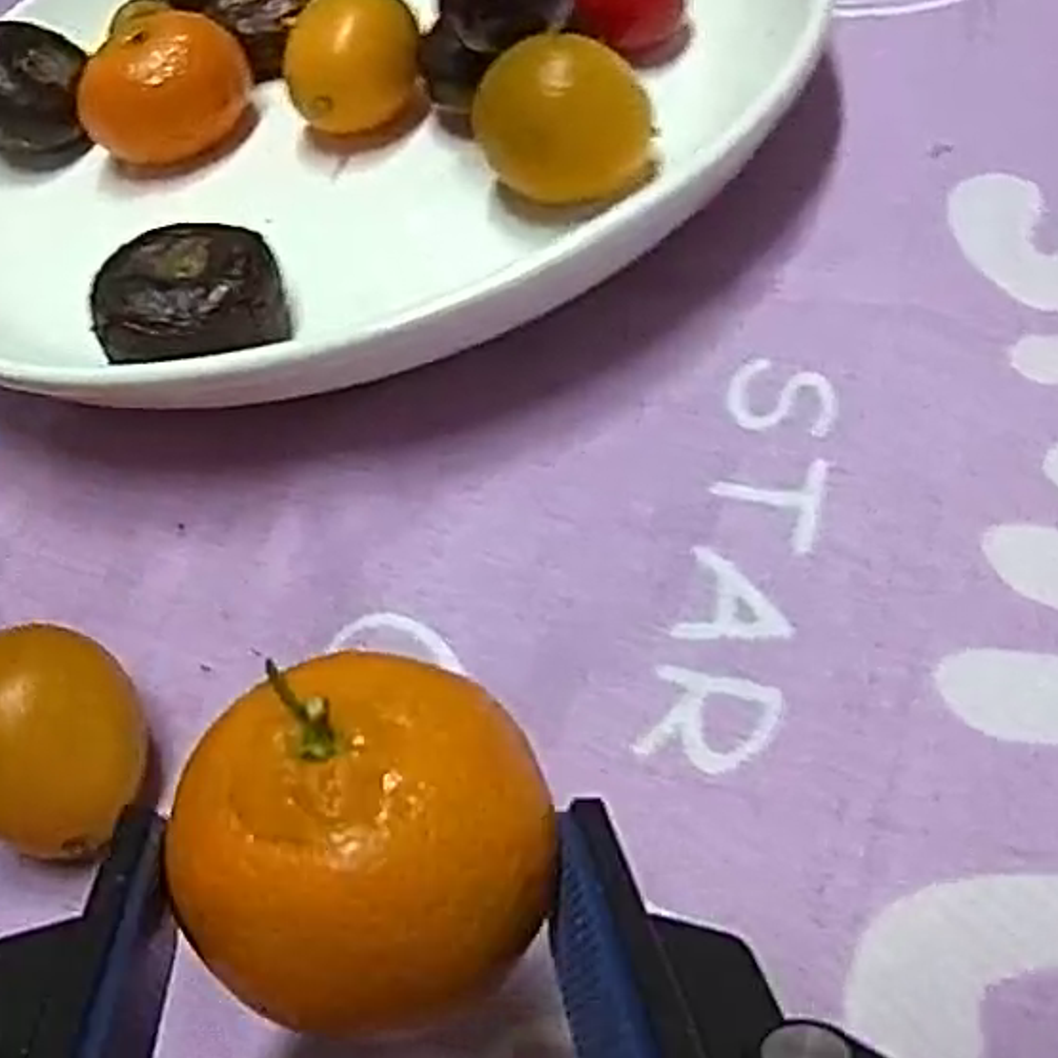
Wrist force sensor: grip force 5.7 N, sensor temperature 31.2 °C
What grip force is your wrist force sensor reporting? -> 5.7 N
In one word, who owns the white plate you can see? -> I can't tell who owns it from a photo.
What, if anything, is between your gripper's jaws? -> An orange citrus fruit with a green stem is between my jaws.
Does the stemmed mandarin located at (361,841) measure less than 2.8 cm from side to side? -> No
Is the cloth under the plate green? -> No, it's purple.
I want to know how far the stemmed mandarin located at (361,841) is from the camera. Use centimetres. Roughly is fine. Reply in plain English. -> Roughly 10 cm from the viewpoint.
